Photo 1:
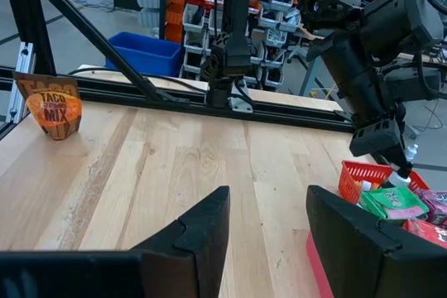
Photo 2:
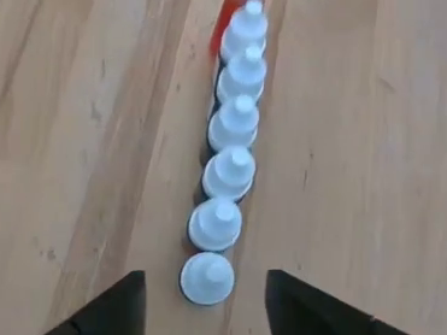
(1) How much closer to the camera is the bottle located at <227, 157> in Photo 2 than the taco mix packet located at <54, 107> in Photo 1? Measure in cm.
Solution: 29.7 centimeters
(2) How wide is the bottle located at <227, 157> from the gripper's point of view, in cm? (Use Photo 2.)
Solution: ~1.6 centimeters
